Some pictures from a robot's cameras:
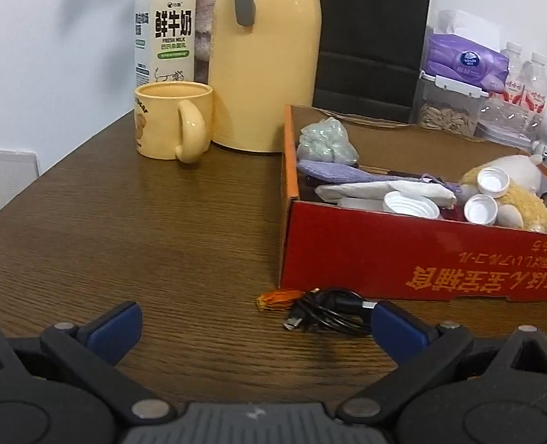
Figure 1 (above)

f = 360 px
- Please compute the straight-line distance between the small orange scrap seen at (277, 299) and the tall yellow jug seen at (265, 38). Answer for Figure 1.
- It's about 29.3 centimetres.
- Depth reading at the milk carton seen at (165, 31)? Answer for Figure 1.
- The depth is 43.9 centimetres.
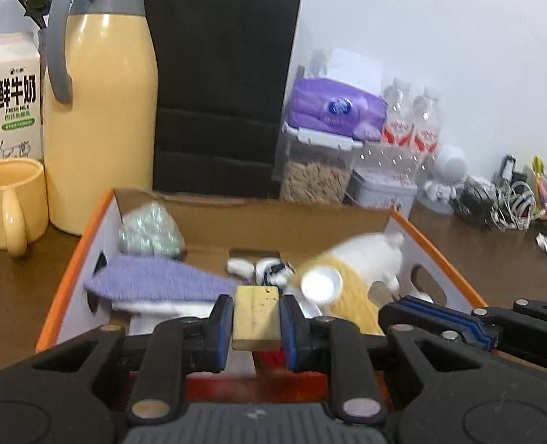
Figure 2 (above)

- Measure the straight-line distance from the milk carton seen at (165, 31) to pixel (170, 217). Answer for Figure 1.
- Around 30.2 centimetres.
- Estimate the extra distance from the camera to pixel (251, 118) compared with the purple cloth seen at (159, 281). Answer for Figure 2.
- About 22.5 centimetres.
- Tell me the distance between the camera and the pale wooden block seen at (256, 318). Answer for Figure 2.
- It's about 13.0 centimetres away.
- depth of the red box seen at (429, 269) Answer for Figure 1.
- Depth: 22.4 centimetres.
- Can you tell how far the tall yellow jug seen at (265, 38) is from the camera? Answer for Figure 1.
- 36.8 centimetres from the camera.
